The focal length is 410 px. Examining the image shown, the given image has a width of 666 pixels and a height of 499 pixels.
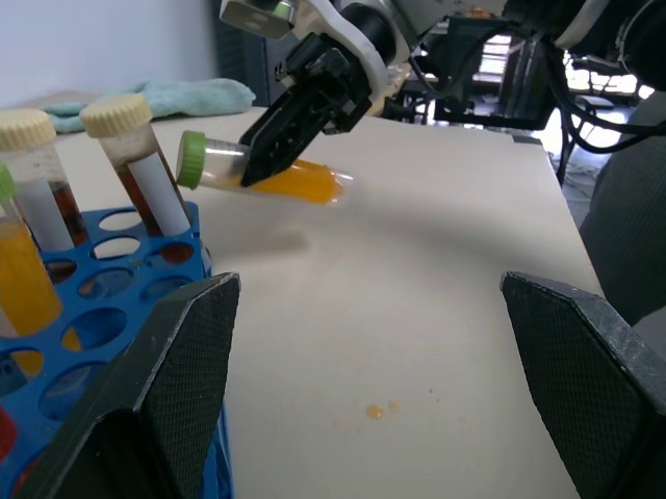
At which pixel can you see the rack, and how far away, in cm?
[105,313], 20.1 cm

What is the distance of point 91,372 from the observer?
0.169 metres

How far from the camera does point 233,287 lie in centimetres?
9.7

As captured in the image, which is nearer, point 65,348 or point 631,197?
point 65,348

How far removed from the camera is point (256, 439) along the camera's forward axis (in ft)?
0.618

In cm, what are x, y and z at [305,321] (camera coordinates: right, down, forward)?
(-1.7, 4.3, 25.3)

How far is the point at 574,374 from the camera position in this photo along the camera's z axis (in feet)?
0.236

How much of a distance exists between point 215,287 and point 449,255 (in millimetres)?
257

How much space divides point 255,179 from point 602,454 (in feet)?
0.770

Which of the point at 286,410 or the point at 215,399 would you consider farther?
the point at 286,410

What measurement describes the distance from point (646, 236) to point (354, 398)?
2.003 ft

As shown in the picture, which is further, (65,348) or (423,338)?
(423,338)

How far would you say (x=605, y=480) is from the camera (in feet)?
0.212

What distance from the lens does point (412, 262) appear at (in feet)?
1.007

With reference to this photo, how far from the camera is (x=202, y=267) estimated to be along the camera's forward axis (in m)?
0.230

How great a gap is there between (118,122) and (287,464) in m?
0.187

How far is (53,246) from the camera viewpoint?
0.775 ft

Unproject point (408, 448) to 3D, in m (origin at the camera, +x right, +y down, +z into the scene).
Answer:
(0.035, 0.089, 0.186)
